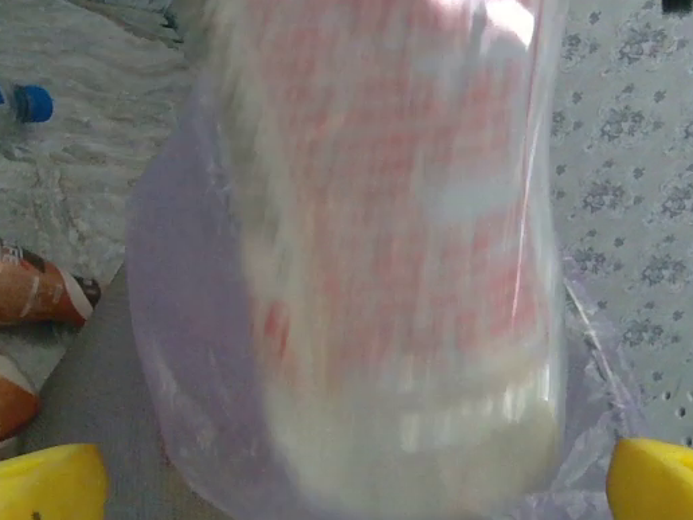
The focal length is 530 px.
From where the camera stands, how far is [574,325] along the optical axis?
326 mm

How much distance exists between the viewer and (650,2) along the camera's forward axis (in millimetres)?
567

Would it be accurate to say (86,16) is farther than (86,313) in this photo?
Yes

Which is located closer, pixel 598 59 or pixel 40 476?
pixel 40 476

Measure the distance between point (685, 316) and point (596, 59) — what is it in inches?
13.07

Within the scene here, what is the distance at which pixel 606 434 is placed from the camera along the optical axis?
0.271 m

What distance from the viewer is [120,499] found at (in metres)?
0.245

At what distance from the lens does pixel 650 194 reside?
0.621 metres

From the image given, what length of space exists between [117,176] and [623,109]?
558 mm

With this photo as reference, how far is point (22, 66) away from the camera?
514 mm

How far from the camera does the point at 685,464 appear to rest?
7.7cm

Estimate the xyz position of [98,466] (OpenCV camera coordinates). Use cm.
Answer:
(-4.4, 3.7, 9.2)

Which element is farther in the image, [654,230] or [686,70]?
[654,230]

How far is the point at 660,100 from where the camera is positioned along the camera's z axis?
59.1 centimetres

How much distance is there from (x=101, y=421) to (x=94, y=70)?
0.470 metres

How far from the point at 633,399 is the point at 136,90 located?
0.590 metres

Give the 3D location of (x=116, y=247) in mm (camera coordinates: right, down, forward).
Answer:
(-205, -11, 468)

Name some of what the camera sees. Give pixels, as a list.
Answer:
- bag (179, 354)
- blurred bottle (407, 219)
